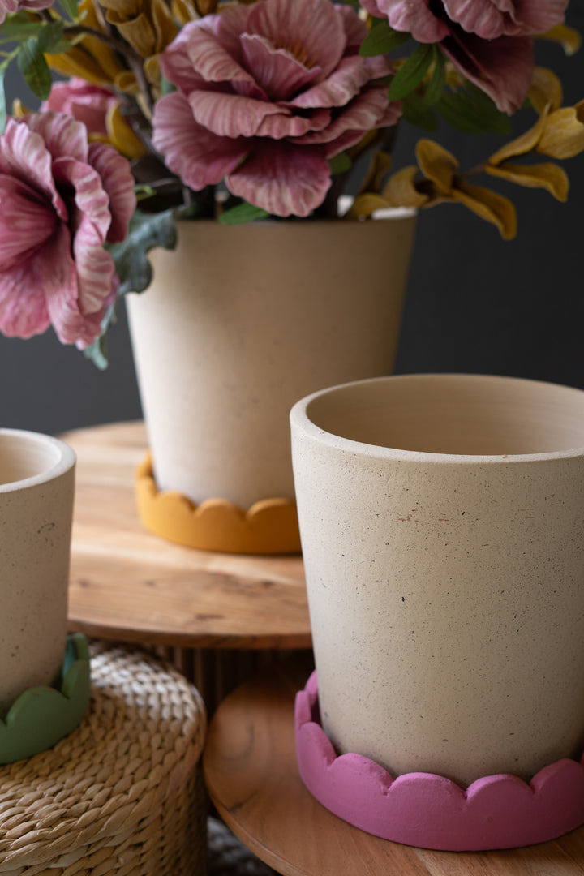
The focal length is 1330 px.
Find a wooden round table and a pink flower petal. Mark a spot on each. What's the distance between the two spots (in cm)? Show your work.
Wooden round table: pixel (173, 577), depth ≈ 74.8 cm
Pink flower petal: pixel (76, 286), depth ≈ 65.9 cm
Gap across the image ≈ 15.9 cm
Depth gap = 74.8 − 65.9 = 8.9 cm
Total distance = √(gap across the image² + depth gap²) = √(15.9² + 8.9²) = 18.2 cm
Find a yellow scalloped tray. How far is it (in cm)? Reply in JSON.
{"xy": [216, 519], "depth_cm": 77.4}
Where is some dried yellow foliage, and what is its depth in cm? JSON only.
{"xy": [535, 177], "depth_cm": 69.6}
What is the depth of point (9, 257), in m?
0.66
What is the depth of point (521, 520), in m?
0.55
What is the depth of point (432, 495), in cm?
54.7
